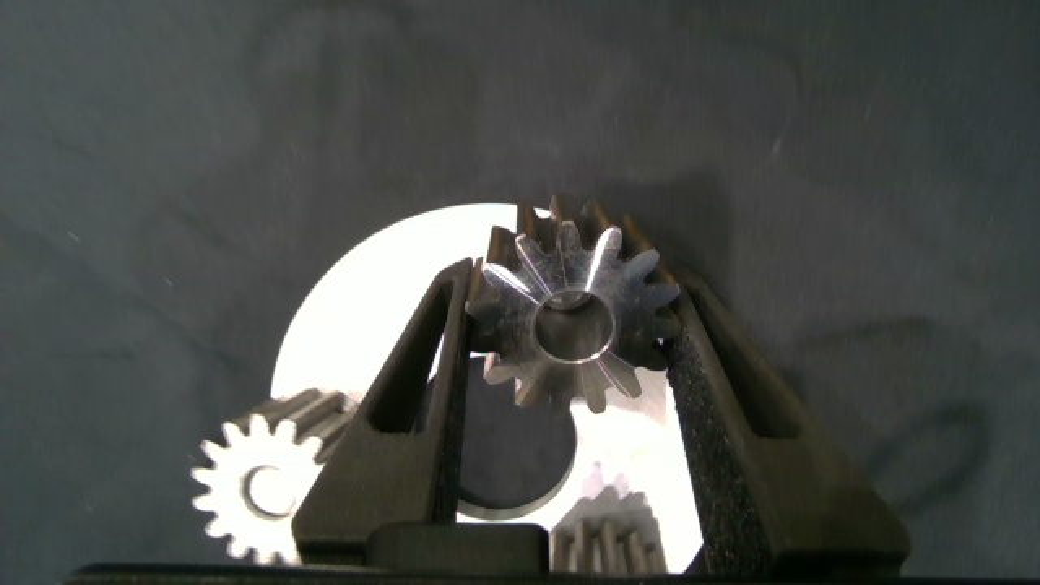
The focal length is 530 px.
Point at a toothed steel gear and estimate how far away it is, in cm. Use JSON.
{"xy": [262, 473], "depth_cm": 13.7}
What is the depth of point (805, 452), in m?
0.075
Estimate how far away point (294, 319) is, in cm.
16.0
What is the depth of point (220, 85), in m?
0.160
